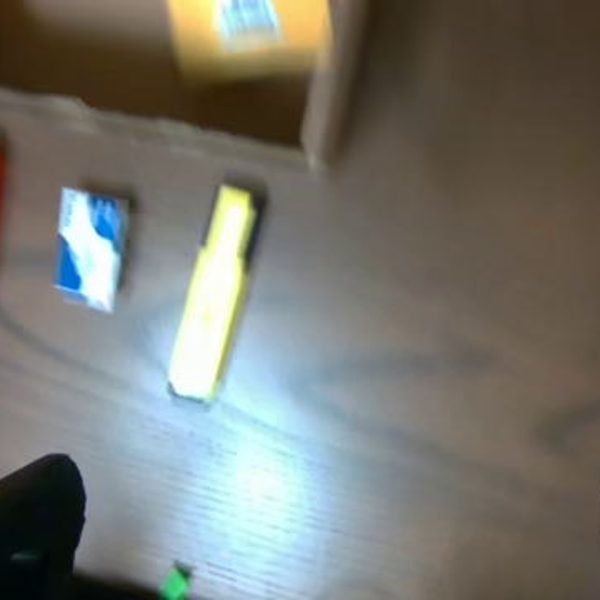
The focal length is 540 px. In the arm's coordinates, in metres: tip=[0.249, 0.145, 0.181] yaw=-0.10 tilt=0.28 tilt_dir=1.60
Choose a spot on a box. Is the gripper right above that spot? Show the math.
Box: at (94, 215)
Where the gripper would land: (354, 307)
Offset right in the image ~ -0.130 m
Offset up in the image ~ 0.048 m
Image right, in the arm's axes = (cos(yaw), sin(yaw)) = (cos(-0.10), sin(-0.10)) = (0.995, -0.100)
Image up, in the arm's axes = (-sin(yaw), cos(yaw)) = (0.100, 0.995)
Move = offset right * image right + offset up * image up = -0.130 * (0.995, -0.100) + 0.048 * (0.100, 0.995) = (-0.125, 0.061) m
Target = tip + move = (0.249, 0.145) + (-0.125, 0.061) = (0.124, 0.206) m
Distance to move = sqrt((-0.125)**2 + 0.061**2) = 0.139 m
Lined up (within 0.02 m)? 0.139 >= 0.02, so no
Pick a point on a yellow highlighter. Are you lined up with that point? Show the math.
Yellow highlighter: at (215, 292)
Where the gripper would land: (354, 307)
Offset right in the image ~ -0.071 m
Offset up in the image ~ 0.009 m
Image right, in the arm's axes = (cos(yaw), sin(yaw)) = (cos(-0.10), sin(-0.10)) = (0.995, -0.100)
Image up, in the arm's axes = (-sin(yaw), cos(yaw)) = (0.100, 0.995)
Move = offset right * image right + offset up * image up = -0.071 * (0.995, -0.100) + 0.009 * (0.100, 0.995) = (-0.070, 0.016) m
Target = tip + move = (0.249, 0.145) + (-0.070, 0.016) = (0.179, 0.161) m
Distance to move = sqrt((-0.070)**2 + 0.016**2) = 0.072 m
Lined up (within 0.02 m)? 0.072 >= 0.02, so no
